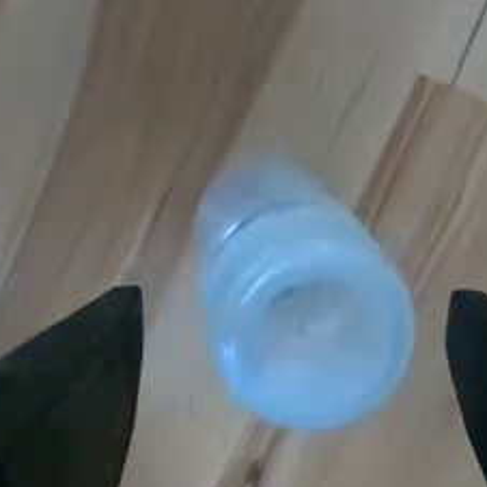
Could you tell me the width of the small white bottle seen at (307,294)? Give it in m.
0.032 meters
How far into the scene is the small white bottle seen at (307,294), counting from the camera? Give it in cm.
10.9 centimeters
